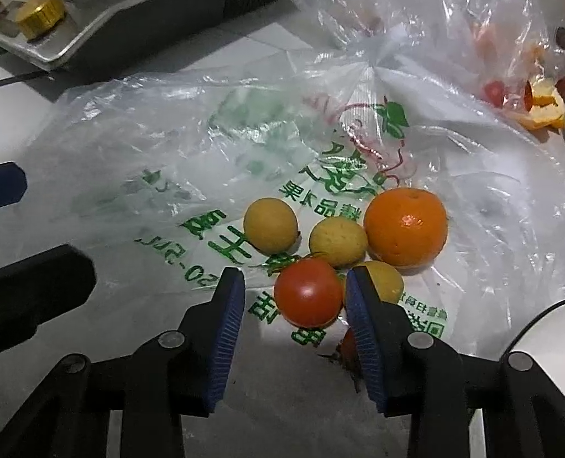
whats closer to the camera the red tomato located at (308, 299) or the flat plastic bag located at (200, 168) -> red tomato
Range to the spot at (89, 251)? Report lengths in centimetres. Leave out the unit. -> 15.2
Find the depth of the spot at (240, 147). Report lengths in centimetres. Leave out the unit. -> 20.0
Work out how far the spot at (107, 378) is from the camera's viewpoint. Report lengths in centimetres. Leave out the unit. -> 6.8
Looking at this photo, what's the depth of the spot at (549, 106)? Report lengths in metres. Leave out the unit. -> 0.232
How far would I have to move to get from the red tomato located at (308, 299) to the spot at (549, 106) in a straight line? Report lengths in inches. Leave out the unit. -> 11.6
